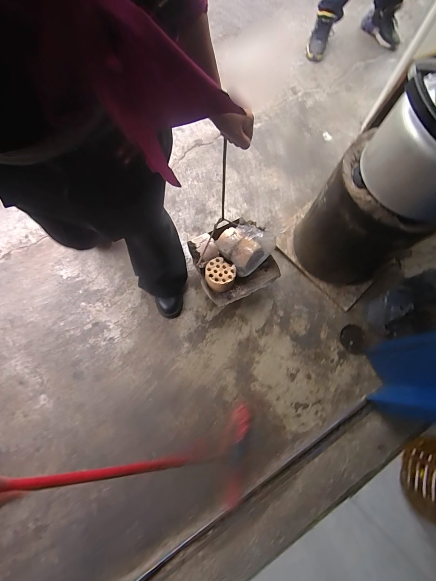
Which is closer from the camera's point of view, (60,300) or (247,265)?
(247,265)

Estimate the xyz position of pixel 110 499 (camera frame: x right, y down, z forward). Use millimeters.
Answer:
(-367, 717, 926)

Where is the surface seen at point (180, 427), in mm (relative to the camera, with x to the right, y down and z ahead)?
(-135, 487, 961)

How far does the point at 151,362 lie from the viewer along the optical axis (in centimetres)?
105.2

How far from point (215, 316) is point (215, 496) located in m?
0.619

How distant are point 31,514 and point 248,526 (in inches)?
28.43

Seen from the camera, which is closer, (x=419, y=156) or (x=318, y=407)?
(x=419, y=156)

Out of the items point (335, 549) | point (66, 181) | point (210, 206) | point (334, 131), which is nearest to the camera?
point (66, 181)

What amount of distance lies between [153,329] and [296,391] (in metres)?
0.608

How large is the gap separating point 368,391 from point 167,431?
768mm

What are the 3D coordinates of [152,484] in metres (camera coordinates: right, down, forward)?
(-0.229, 0.674, 0.940)

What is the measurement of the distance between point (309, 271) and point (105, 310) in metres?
0.865

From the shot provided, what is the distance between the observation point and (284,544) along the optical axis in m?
0.857

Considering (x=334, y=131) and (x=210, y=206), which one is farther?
(x=334, y=131)

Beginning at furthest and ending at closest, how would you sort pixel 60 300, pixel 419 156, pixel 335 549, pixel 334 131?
1. pixel 334 131
2. pixel 60 300
3. pixel 335 549
4. pixel 419 156

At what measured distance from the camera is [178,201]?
1.295 meters

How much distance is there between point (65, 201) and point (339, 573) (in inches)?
50.57

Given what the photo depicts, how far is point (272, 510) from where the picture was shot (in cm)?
91.6

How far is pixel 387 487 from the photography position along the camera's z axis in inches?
36.98

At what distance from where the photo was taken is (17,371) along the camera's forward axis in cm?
103.3

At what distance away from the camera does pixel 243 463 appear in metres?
0.921

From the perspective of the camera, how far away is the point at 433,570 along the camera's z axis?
2.867 ft

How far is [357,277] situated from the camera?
105.1 cm
